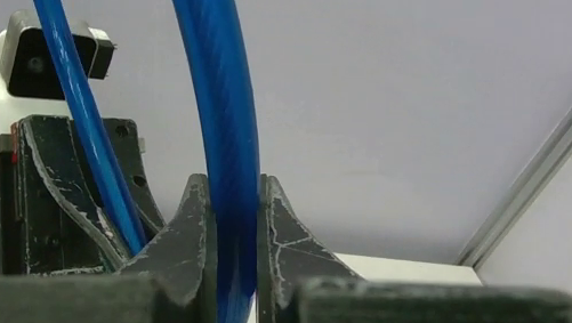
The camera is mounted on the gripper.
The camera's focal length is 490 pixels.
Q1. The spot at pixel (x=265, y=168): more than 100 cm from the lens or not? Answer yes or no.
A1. no

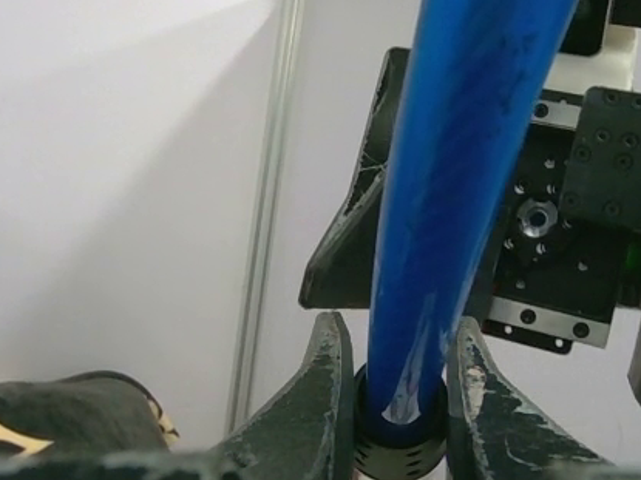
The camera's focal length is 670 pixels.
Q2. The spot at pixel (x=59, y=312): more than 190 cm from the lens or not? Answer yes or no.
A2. no

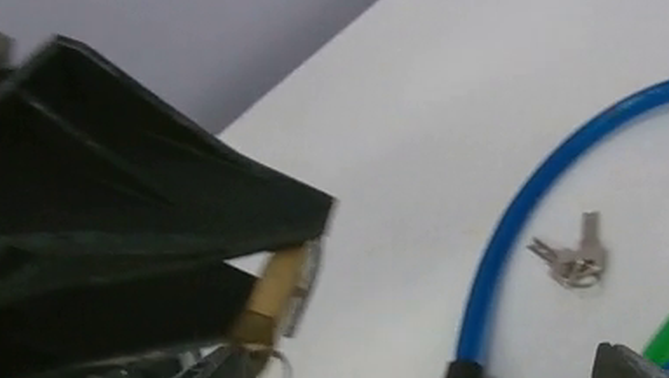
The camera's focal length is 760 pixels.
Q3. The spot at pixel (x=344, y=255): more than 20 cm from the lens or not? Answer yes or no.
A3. yes

